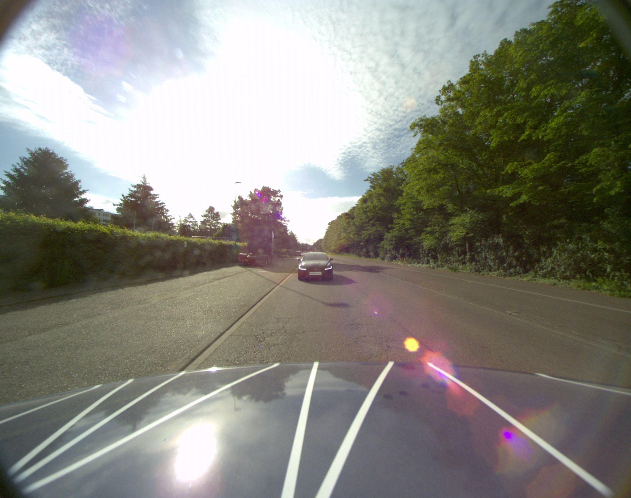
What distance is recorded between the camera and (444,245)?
17.7 meters

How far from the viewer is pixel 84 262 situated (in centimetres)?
842

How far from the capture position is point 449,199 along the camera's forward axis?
49.5ft

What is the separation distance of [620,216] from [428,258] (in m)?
12.3

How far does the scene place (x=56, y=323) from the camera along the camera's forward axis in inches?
183

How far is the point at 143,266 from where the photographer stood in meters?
11.5

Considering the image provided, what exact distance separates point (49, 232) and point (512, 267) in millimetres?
19664

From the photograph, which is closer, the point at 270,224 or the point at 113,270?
the point at 113,270

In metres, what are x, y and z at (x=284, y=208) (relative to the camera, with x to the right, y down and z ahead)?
(-6.98, -9.35, 48.32)

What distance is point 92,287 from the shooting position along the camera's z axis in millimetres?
8258

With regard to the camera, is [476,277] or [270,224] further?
[270,224]

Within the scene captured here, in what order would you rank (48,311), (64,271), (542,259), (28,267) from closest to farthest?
(48,311) → (28,267) → (64,271) → (542,259)

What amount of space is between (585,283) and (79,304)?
1719 centimetres

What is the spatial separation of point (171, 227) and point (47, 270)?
29139mm

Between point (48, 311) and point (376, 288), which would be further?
point (376, 288)

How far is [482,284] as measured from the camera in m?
10.3

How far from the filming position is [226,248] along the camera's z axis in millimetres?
21967

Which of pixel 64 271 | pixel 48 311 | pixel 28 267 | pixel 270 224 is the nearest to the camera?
pixel 48 311

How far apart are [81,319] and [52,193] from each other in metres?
33.3

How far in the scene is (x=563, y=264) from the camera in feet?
30.1

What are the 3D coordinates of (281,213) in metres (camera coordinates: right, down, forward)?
(-7.39, -7.98, 46.32)

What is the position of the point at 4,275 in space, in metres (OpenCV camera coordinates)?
(-8.76, 0.68, 6.22)

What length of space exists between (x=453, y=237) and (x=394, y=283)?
731 cm
